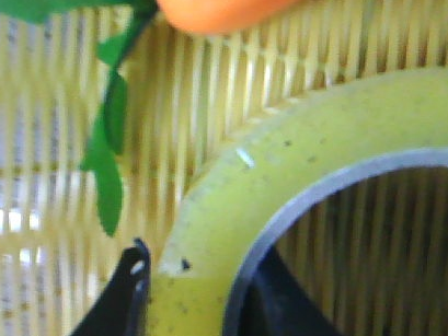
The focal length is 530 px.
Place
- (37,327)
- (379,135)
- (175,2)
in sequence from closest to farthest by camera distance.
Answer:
1. (379,135)
2. (175,2)
3. (37,327)

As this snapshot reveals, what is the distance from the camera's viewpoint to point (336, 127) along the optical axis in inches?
3.54

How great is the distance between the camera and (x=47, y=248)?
0.527 ft

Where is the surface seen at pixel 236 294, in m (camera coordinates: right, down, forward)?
(0.002, 0.021, 0.092)

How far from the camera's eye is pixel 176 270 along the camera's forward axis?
0.091m

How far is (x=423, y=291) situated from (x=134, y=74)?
0.111 meters

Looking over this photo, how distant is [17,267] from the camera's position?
154 millimetres

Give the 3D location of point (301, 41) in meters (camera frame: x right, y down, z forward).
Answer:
(0.024, -0.040, 0.168)

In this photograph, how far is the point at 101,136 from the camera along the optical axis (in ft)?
0.537

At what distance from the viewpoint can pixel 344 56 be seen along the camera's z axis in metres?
0.168

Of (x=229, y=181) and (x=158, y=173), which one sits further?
(x=158, y=173)

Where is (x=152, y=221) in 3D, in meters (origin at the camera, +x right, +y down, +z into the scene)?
(-0.023, 0.017, 0.174)

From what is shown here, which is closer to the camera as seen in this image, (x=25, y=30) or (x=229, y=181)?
(x=229, y=181)

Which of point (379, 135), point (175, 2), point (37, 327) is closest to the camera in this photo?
point (379, 135)

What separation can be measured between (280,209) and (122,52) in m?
0.093

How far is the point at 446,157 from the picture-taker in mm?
94

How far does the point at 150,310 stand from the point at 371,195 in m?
0.099

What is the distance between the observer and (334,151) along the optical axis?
0.297 feet

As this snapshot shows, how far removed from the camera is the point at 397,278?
0.172m

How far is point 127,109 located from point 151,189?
0.088 ft
